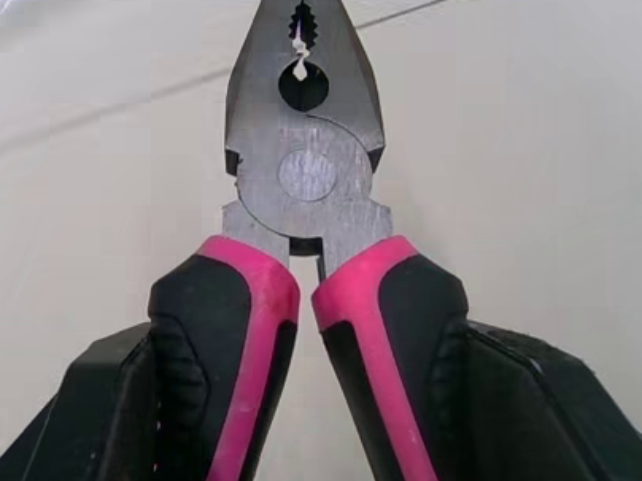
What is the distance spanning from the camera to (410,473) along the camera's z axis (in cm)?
7.6

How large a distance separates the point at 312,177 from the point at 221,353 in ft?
0.114

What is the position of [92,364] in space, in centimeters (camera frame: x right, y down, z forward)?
(-2.7, 1.5, 7.2)

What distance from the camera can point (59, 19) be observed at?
0.311 metres

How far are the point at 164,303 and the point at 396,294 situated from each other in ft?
0.109

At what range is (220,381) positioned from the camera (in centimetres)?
8.5

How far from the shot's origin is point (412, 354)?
0.081 metres

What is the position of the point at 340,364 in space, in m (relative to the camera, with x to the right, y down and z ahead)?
(0.003, 0.017, 0.084)

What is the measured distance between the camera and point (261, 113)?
10.9cm

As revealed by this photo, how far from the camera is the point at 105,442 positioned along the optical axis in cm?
6.1

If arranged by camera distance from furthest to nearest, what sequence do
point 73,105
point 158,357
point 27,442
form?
point 73,105 → point 158,357 → point 27,442

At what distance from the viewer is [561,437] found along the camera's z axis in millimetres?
66

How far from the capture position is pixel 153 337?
0.086 metres

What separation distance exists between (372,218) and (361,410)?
3.4cm

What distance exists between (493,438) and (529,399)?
11 millimetres

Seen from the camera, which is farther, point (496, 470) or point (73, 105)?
point (73, 105)

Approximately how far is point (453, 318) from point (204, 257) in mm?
38

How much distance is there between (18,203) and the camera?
0.247 metres

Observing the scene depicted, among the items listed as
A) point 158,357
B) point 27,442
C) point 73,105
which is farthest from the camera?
point 73,105

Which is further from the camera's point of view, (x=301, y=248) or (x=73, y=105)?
(x=73, y=105)

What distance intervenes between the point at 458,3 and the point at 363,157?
200mm

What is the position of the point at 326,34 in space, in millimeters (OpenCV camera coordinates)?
(1, -36, 114)

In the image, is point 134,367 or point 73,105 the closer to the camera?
point 134,367
